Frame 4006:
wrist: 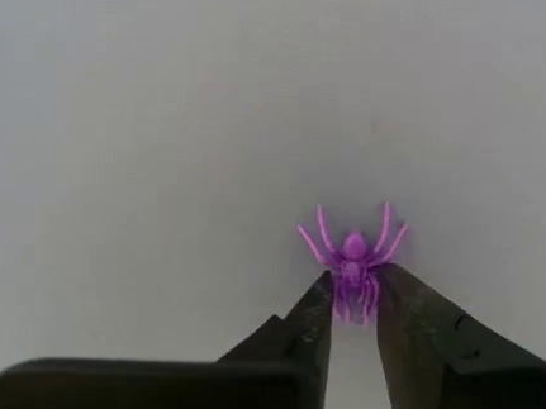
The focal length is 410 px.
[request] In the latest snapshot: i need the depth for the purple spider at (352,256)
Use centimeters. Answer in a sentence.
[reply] The purple spider at (352,256) sits 10.6 cm from the camera.
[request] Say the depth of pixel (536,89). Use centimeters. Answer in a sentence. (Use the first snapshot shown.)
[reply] From the look of it, pixel (536,89) is 9.7 cm from the camera.
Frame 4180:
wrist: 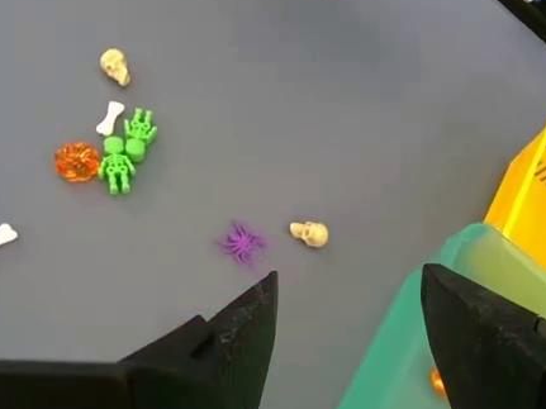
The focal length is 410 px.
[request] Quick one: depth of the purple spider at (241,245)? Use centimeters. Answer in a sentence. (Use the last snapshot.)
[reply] The purple spider at (241,245) sits 25.2 cm from the camera.
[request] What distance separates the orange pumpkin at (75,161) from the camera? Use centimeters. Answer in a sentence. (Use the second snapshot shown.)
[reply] The orange pumpkin at (75,161) lies at roughly 24.1 cm from the camera.
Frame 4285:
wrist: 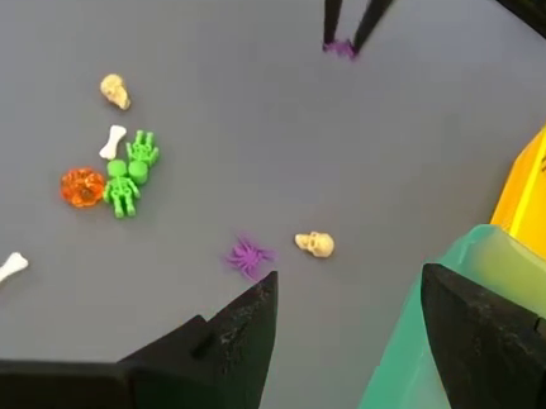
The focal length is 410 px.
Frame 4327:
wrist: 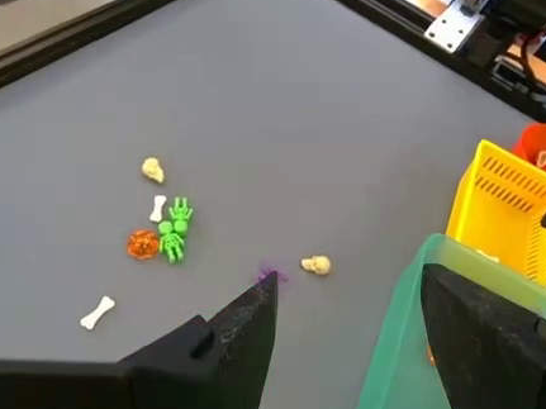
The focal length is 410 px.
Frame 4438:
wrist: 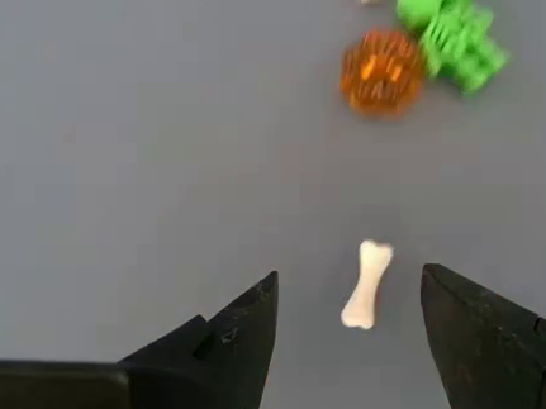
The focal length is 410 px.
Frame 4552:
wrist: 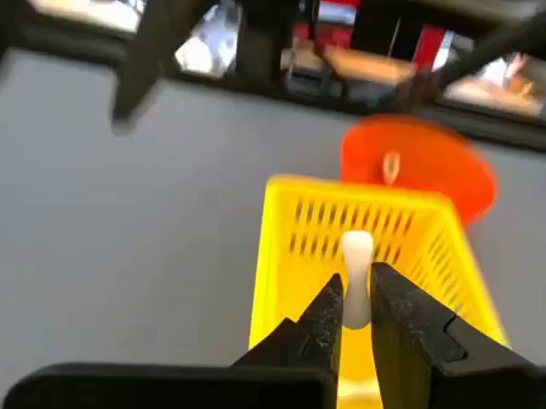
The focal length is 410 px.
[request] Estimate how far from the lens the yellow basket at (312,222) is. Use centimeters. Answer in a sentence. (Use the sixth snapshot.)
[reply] The yellow basket at (312,222) appears at a camera distance of 25.5 cm.
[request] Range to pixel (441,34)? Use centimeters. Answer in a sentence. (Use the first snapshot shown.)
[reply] Along the camera's viewing axis, pixel (441,34) is 10.0 cm out.
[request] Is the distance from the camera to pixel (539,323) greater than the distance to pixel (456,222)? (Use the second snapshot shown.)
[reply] No
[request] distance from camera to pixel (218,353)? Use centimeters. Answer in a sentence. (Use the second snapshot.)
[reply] The z-distance from the camera to pixel (218,353) is 6.3 cm.
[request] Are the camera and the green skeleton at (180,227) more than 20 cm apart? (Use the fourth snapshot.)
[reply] Yes
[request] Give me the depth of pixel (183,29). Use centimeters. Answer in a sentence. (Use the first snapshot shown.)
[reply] The camera sees pixel (183,29) at a depth of 10.9 cm.
